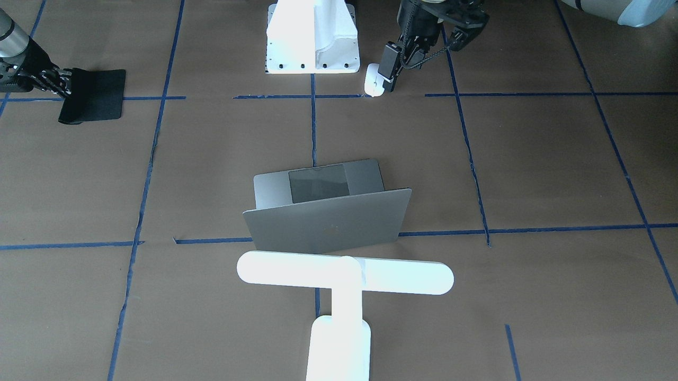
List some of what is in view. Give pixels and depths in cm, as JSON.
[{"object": "grey laptop", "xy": [339, 207], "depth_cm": 66.5}, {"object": "white desk lamp", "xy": [339, 345], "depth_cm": 42.2}]
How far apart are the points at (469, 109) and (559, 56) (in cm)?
36.6
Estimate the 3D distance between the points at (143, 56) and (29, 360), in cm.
77.5
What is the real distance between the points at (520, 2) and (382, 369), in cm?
118.5
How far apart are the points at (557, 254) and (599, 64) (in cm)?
63.3
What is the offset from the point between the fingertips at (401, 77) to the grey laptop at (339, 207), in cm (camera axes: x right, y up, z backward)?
-11.9, -24.8, 3.5
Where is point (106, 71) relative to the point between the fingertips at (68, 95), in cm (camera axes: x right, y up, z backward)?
5.7, 8.3, -6.6
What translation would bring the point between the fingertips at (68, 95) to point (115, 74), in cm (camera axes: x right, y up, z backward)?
8.3, 7.4, -6.4
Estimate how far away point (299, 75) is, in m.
1.02
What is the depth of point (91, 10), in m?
1.09
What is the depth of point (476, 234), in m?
0.85
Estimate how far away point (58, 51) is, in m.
1.02
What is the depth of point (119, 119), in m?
0.94
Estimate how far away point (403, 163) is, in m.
0.93
